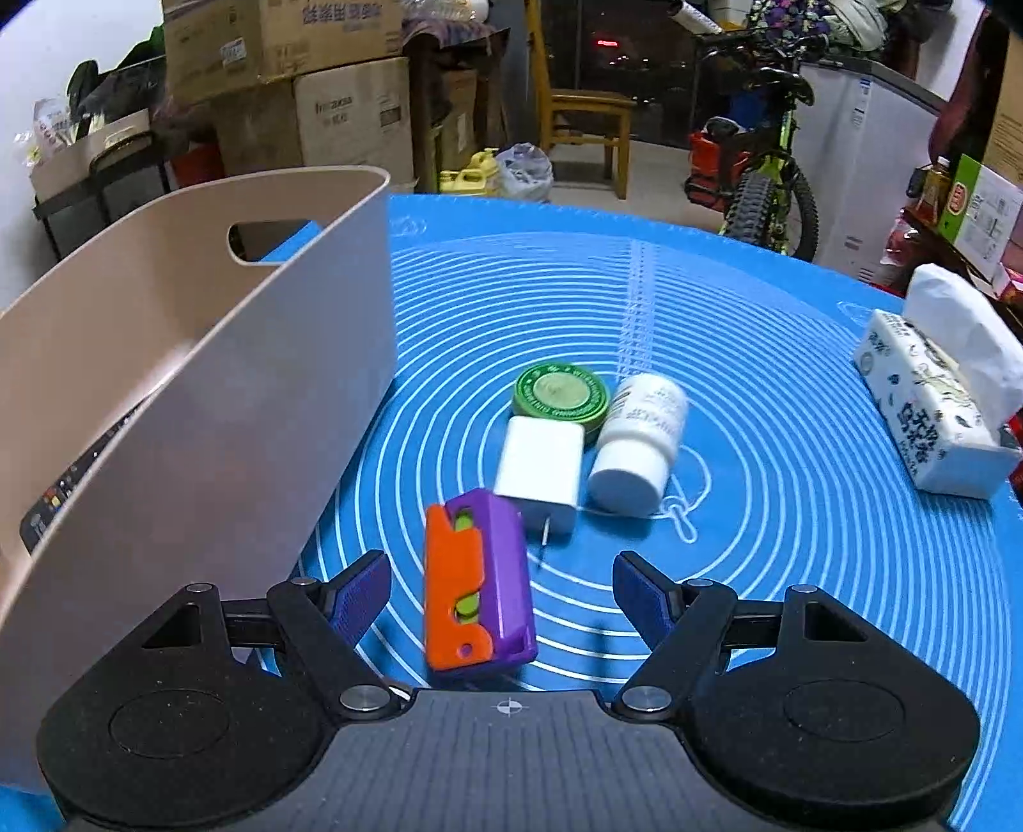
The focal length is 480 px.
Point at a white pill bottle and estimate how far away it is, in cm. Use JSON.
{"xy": [640, 434], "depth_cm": 19.7}
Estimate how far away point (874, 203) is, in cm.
90.1
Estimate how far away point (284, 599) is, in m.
0.083
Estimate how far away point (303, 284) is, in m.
0.139
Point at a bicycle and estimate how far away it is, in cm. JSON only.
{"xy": [747, 175], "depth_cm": 54.1}
